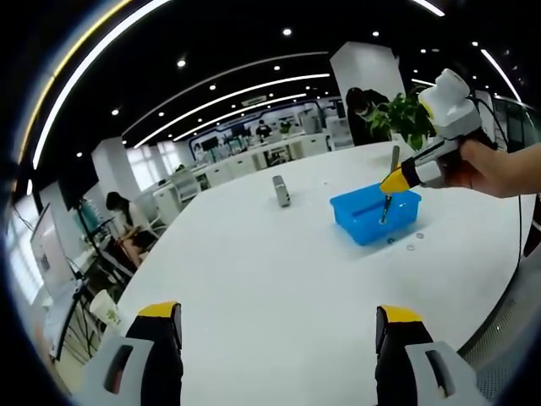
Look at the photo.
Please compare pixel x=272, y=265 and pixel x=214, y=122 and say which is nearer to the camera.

Pixel x=272, y=265.

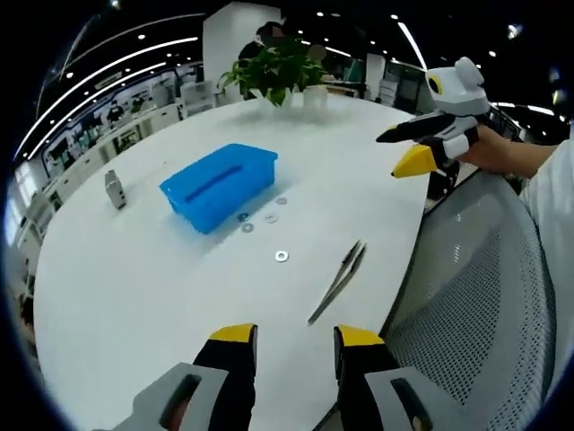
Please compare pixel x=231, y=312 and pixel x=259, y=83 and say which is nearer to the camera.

Pixel x=231, y=312.

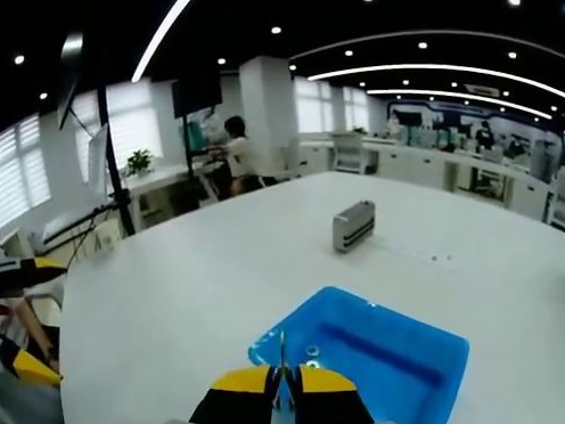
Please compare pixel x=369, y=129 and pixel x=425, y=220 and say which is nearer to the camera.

Pixel x=425, y=220.

